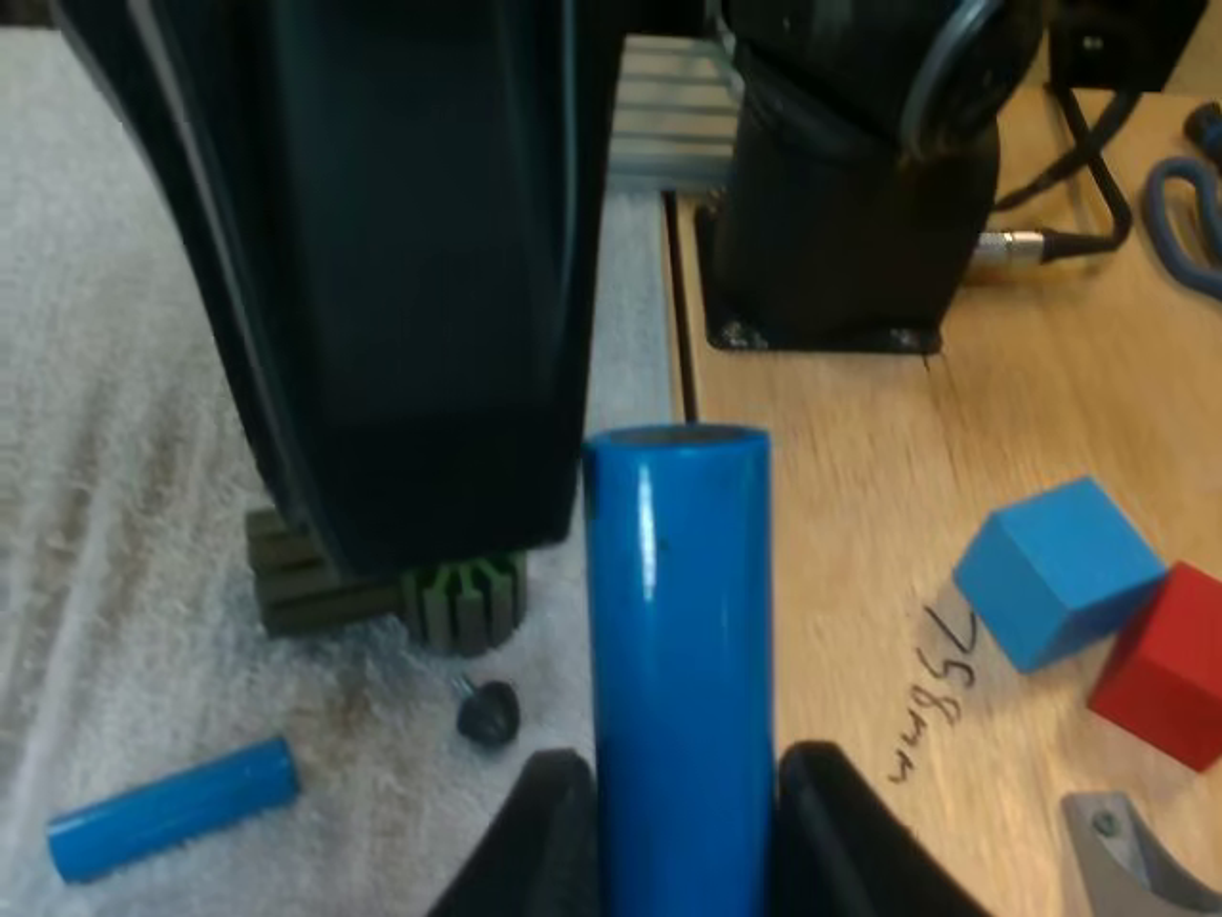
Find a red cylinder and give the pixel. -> not in this picture
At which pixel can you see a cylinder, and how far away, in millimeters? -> (678, 650), 91 mm
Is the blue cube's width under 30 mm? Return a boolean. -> false
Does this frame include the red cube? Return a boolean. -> true
